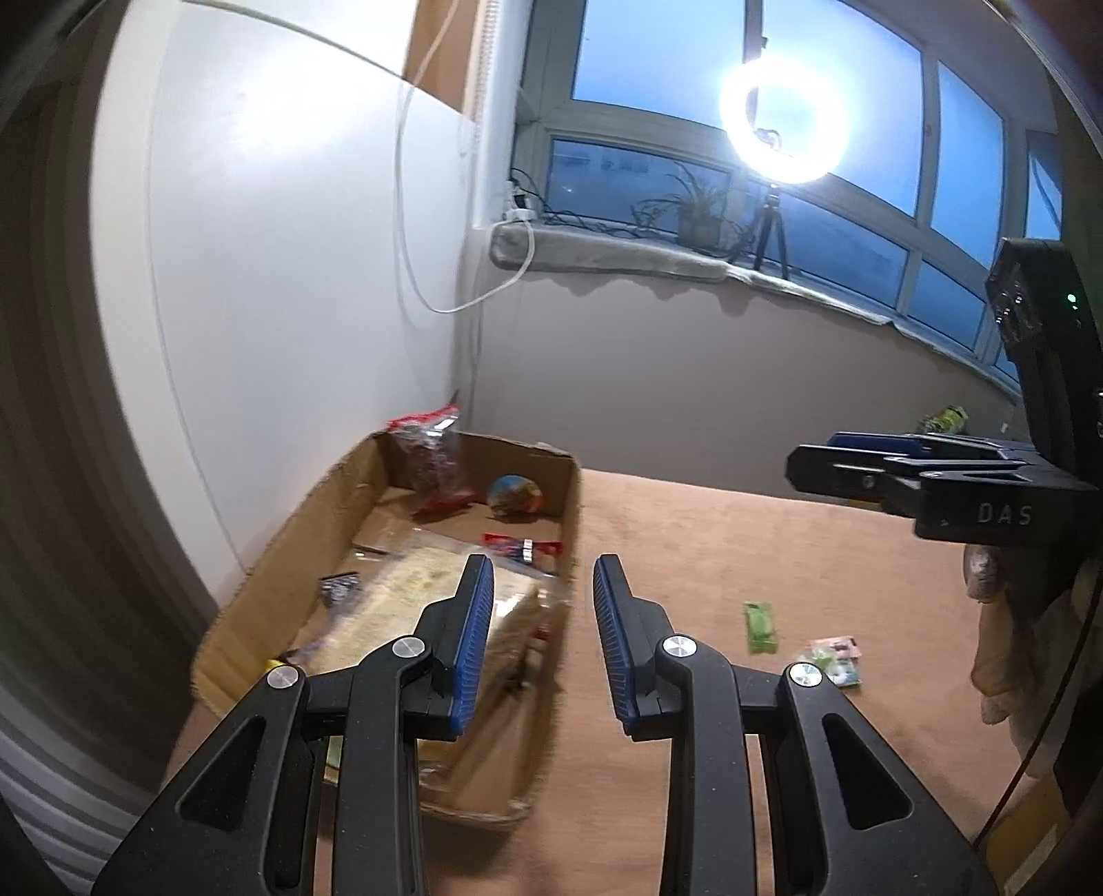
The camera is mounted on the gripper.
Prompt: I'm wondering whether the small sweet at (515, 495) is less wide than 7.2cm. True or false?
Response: true

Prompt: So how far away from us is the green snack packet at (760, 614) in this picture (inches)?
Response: roughly 10.9in

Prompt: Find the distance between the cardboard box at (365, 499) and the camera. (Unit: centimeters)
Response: roughly 31.5cm

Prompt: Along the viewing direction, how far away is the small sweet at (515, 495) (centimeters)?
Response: roughly 32.5cm

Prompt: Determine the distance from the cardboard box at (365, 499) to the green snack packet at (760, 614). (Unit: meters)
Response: roughly 0.320m

